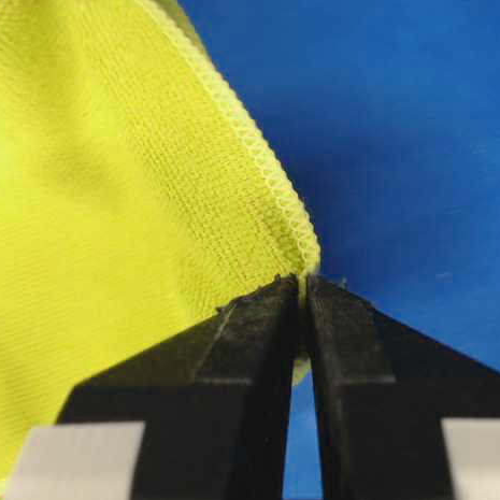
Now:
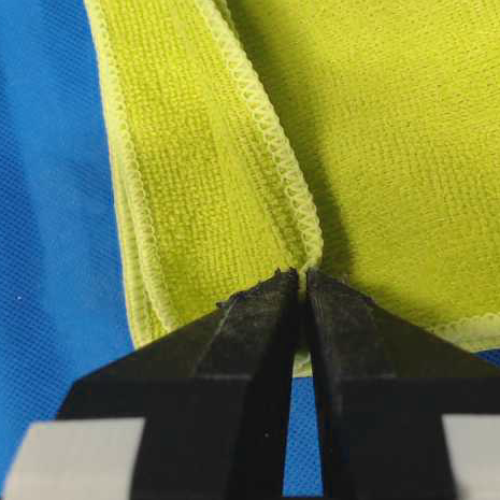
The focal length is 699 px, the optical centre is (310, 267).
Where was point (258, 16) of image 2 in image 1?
out of view
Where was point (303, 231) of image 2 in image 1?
moved
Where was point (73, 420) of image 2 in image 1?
on the gripper
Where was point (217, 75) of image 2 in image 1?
out of view
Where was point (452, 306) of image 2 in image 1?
out of view
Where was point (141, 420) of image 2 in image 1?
on the gripper
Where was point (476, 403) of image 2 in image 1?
on the gripper
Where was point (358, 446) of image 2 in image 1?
on the gripper
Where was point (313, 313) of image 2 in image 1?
on the gripper
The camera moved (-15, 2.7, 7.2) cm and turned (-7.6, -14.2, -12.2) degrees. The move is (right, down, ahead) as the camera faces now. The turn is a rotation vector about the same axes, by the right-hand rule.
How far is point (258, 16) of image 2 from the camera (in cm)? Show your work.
Match in image 1: out of view, so can't triangulate
Estimated depth ≈ 18.6 cm
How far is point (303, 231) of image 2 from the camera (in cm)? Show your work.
Match in image 1: it moved, so can't triangulate
Estimated depth ≈ 16.0 cm
